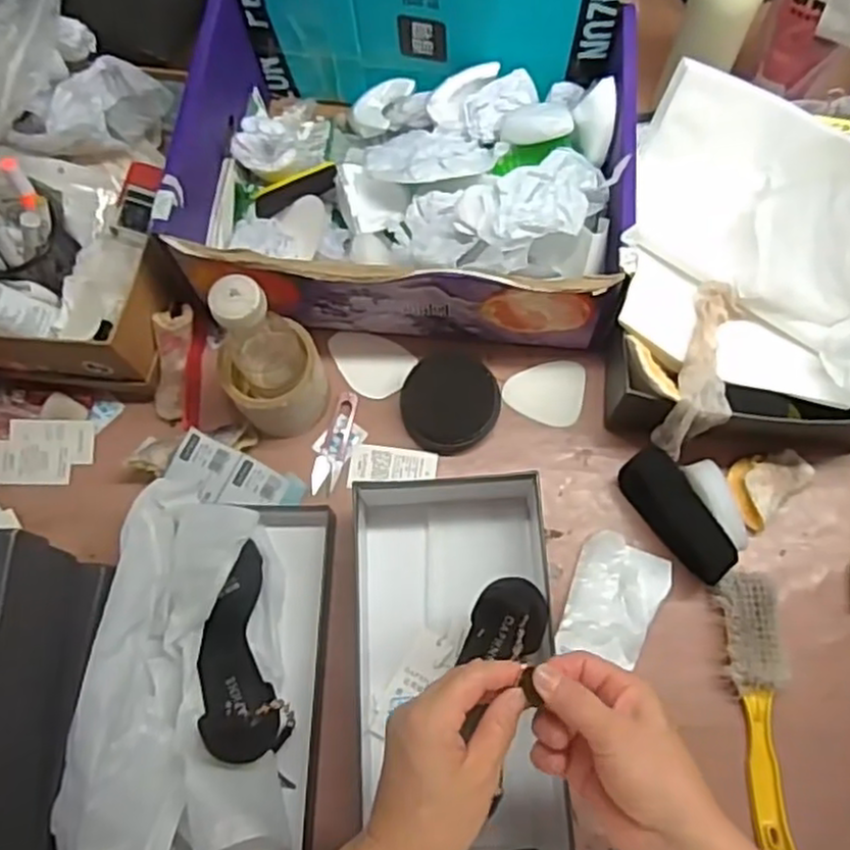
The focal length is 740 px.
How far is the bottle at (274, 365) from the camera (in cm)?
63.2
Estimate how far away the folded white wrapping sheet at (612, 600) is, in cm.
66.1
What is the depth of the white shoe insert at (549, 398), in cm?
73.6
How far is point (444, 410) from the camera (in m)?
0.690
